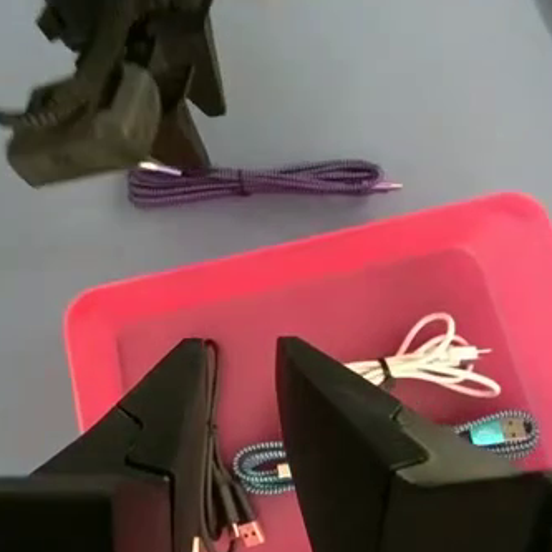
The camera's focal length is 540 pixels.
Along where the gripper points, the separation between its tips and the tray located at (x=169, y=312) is 214 millimetres.
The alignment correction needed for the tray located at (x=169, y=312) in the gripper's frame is 31 millimetres left and 84 millimetres down.
